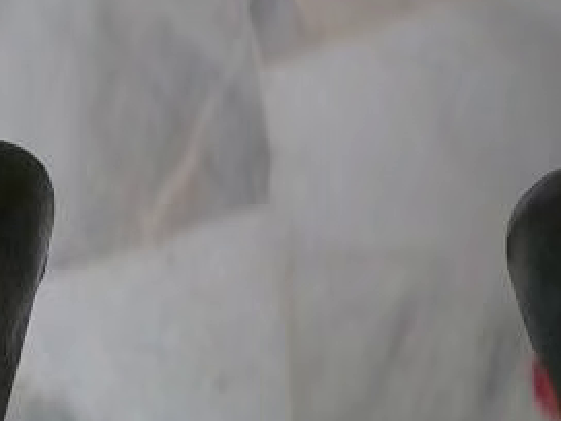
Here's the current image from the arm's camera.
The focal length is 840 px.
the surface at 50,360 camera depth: 696 mm
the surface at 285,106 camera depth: 771 mm
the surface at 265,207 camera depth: 742 mm
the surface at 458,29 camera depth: 812 mm
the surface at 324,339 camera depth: 714 mm
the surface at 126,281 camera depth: 717 mm
